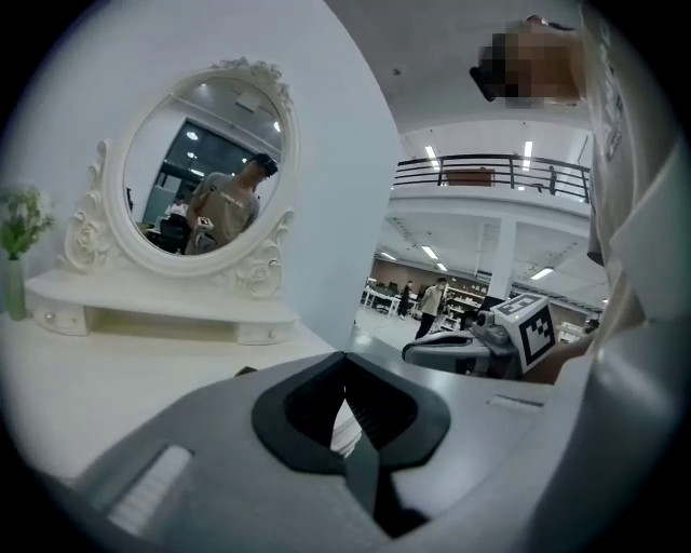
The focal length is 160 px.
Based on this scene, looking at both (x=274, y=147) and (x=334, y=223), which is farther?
(x=334, y=223)

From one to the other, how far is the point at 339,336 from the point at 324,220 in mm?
650

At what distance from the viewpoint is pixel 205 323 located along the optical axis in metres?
0.369

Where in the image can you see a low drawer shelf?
(162, 314)

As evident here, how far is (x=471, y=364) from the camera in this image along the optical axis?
0.150 m

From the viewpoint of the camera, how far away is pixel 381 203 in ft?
3.136

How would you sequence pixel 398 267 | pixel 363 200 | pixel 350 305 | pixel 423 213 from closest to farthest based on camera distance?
pixel 363 200 → pixel 350 305 → pixel 423 213 → pixel 398 267

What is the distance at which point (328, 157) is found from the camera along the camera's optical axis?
591 mm

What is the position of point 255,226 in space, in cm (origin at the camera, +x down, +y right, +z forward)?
(-14.8, -28.0, 45.9)

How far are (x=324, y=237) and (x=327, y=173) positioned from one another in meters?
0.269

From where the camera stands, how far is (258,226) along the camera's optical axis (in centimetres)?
46.0

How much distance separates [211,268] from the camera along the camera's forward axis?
377 mm

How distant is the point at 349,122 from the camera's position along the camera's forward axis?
611 mm

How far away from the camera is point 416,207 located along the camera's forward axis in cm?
281.8

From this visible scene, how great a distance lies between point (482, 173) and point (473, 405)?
3.685m

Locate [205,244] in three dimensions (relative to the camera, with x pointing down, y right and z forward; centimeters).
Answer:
(-8.4, -40.2, 38.1)

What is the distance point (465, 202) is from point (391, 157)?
2.109 meters

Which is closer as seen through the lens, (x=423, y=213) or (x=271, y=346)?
(x=271, y=346)
